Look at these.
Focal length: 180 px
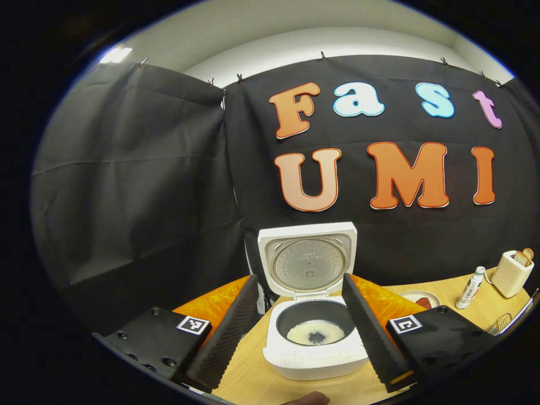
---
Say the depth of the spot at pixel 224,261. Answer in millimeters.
913

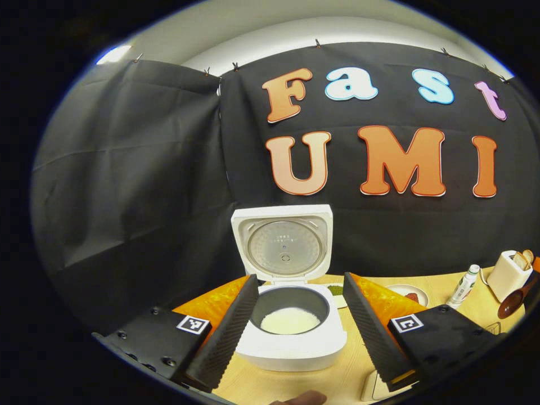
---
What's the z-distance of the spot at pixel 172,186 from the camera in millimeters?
752

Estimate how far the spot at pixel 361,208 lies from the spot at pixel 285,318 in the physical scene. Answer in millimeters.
546

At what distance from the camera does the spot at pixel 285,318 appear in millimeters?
432

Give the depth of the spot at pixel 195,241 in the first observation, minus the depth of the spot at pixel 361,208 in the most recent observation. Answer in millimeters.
118

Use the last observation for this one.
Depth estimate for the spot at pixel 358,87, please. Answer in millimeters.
555

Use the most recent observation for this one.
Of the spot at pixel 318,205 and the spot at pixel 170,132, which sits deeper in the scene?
spot at pixel 170,132

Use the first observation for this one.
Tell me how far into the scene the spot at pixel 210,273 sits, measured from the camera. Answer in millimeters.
813

